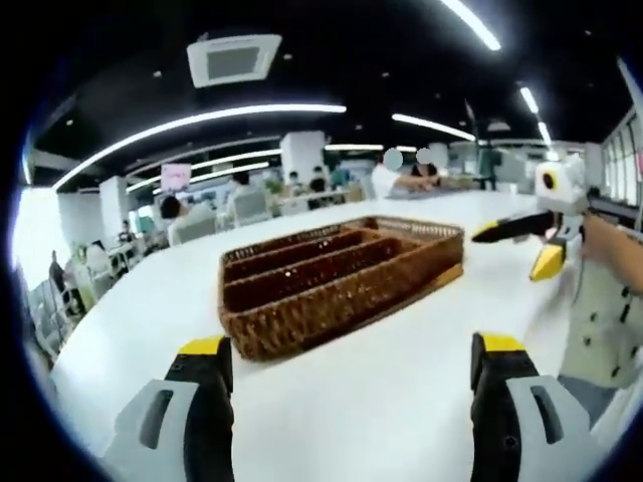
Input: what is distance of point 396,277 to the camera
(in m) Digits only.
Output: 0.226
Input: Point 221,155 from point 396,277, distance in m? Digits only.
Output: 5.076
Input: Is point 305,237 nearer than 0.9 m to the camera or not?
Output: Yes.
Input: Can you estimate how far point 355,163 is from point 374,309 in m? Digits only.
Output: 4.454
